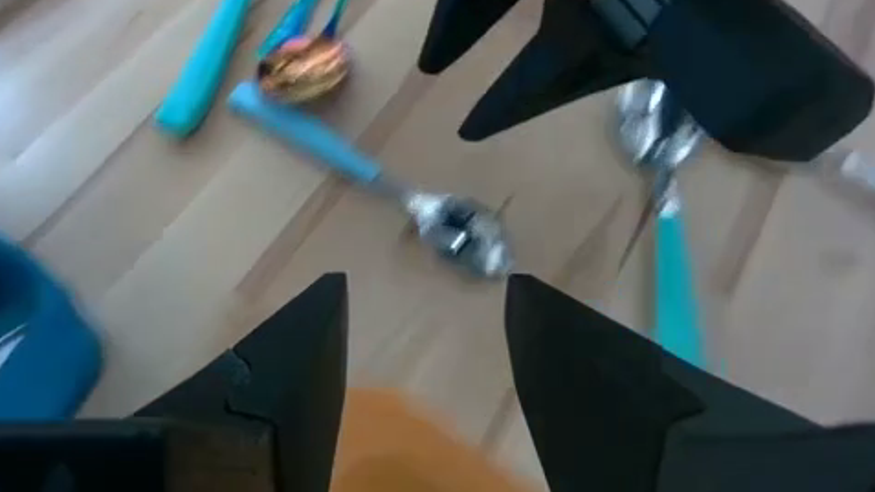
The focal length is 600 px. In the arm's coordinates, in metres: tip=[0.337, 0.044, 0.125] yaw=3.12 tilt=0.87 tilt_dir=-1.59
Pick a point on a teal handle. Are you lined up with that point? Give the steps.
Teal handle: pixel (182, 109)
Going straight down, the gripper lands at: (404, 422)
Error right in the image ≈ -0.102 m
Error up in the image ≈ 0.140 m
Image right, in the arm's axes = (cos(yaw), sin(yaw)) = (cos(3.12), sin(3.12)) = (-1.000, 0.022)
Image up, in the arm's axes = (-sin(yaw), cos(yaw)) = (-0.022, -1.000)
Move = error right × image right + error up × image up = -0.102 × (-1.000, 0.022) + 0.140 × (-0.022, -1.000) = (0.099, -0.142) m
Goal = tip + move = (0.337, 0.044) + (0.099, -0.142) = (0.436, -0.098) m
Length of the move = √(0.099² + (-0.142)²) = 0.173 m
Lined up (within 0.02 m)? 0.173 ≥ 0.02, so no
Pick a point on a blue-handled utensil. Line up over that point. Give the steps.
Blue-handled utensil: pixel (461, 228)
Going straight down, the gripper lands at: (404, 422)
Error right in the image ≈ 0.027 m
Error up in the image ≈ 0.081 m
Image right, in the arm's axes = (cos(yaw), sin(yaw)) = (cos(3.12), sin(3.12)) = (-1.000, 0.022)
Image up, in the arm's axes = (-sin(yaw), cos(yaw)) = (-0.022, -1.000)
Move = error right × image right + error up × image up = 0.027 × (-1.000, 0.022) + 0.081 × (-0.022, -1.000) = (-0.029, -0.080) m
Goal = tip + move = (0.337, 0.044) + (-0.029, -0.080) = (0.308, -0.036) m
Length of the move = √((-0.029)² + (-0.080)²) = 0.085 m
Lined up to begin with (within 0.02 m)? 0.085 ≥ 0.02, so no
